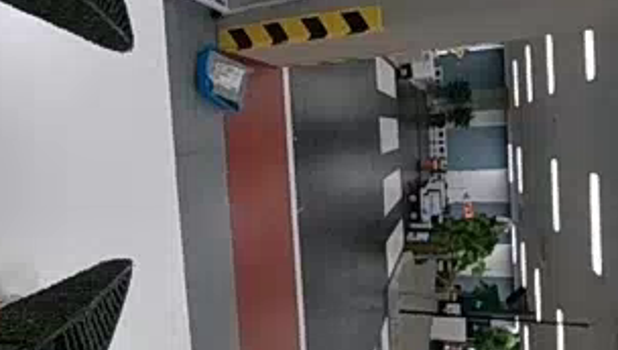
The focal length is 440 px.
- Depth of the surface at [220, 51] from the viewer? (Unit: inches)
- 84.5 in
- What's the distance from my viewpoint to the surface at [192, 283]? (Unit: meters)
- 1.875 m
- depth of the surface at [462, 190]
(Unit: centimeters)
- 1111.2 cm
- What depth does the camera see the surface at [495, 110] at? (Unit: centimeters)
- 1084.7 cm
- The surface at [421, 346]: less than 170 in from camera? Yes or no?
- No
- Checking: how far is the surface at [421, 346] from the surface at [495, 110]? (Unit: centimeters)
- 582.7 cm
